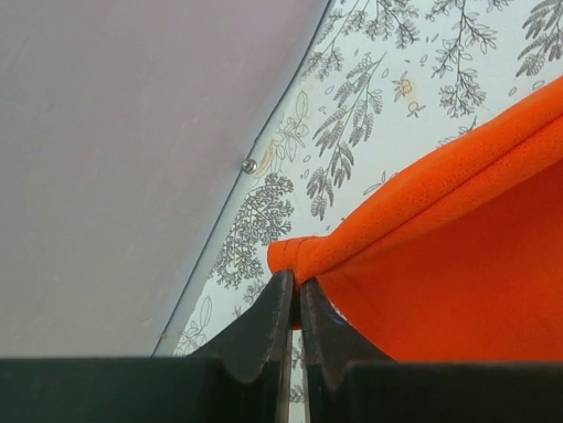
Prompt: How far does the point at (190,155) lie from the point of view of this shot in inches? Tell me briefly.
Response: It's roughly 11.2 in from the lens.

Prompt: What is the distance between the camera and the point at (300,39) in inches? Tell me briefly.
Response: Somewhere near 12.0 in.

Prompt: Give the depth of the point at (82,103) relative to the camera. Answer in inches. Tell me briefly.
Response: 8.7 in or so.

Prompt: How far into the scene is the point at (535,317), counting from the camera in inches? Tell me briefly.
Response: It's about 7.0 in away.

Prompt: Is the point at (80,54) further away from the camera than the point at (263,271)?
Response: no

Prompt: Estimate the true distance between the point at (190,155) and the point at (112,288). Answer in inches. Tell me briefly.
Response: The distance is about 3.8 in.

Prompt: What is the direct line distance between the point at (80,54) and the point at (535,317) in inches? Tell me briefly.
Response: roughly 9.4 in

